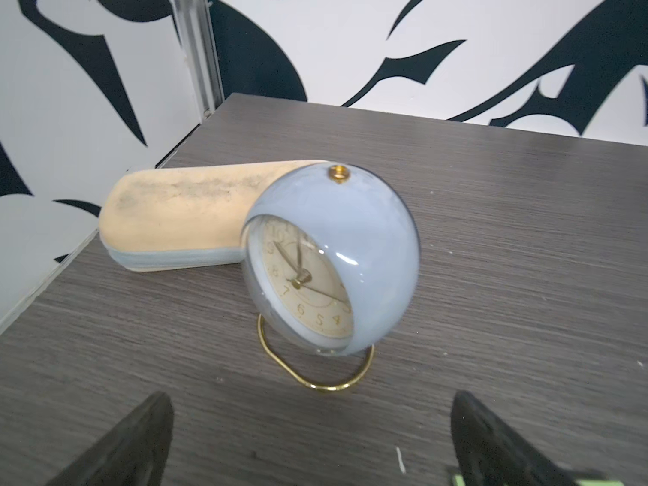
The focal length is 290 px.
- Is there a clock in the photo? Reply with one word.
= Yes
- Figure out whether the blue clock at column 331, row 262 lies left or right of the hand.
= right
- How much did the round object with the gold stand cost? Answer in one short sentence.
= I can't tell its price from the photo.
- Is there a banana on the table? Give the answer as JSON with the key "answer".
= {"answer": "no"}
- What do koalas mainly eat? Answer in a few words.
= Eucalyptus leaves
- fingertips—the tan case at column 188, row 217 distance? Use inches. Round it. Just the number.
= 5
